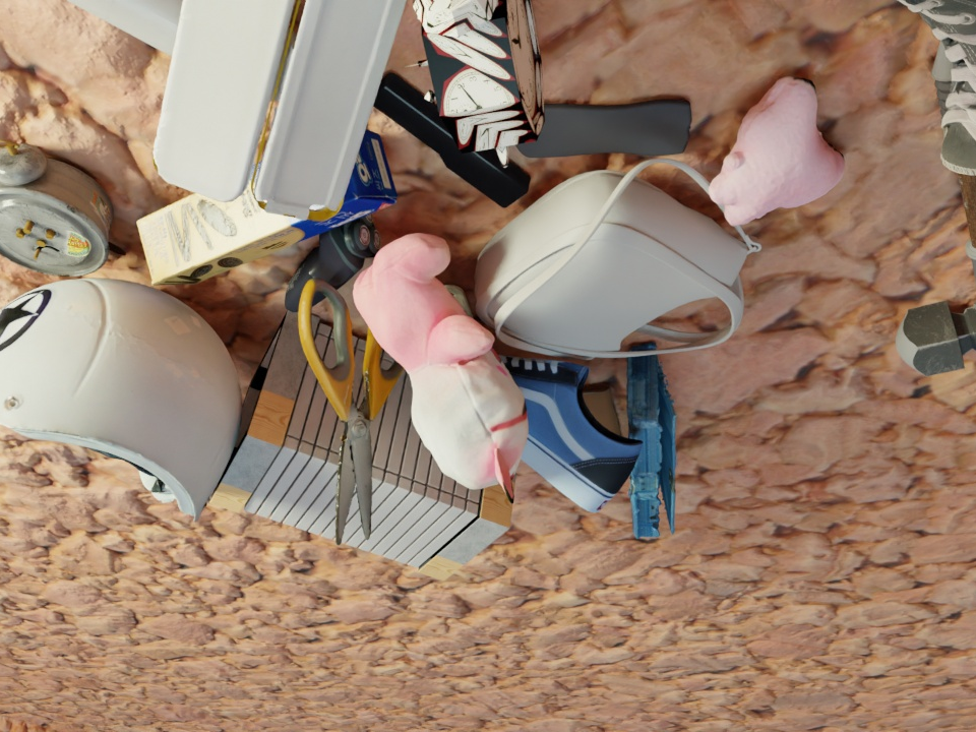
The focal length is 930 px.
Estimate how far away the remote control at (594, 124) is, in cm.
65.3
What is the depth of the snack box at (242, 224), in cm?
70.1
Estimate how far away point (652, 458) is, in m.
0.889
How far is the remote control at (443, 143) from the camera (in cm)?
67.2
